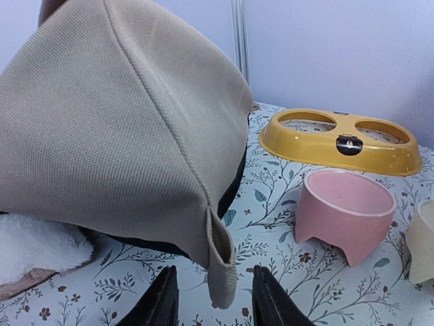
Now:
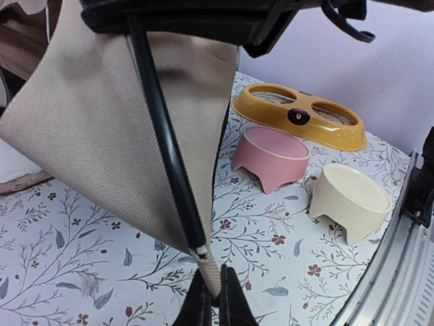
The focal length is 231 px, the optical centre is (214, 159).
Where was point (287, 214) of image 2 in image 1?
[385, 289]
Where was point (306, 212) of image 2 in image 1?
[405, 278]
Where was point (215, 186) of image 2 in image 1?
[282, 274]
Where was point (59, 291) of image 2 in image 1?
out of view
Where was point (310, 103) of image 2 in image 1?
[353, 124]
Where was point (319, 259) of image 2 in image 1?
out of view
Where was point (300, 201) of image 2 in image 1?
[392, 263]
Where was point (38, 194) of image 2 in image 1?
[27, 309]
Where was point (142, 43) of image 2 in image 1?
moved
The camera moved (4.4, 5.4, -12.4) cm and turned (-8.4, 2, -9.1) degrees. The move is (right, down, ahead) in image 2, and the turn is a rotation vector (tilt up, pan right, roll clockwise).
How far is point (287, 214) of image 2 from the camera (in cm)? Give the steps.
Match in image 1: (385, 289)
Lens distortion: too large to triangulate
Depth ≈ 31.5 cm
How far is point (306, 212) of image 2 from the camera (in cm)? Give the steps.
Match in image 1: (405, 278)
Lens distortion: too large to triangulate
Depth ≈ 31.9 cm
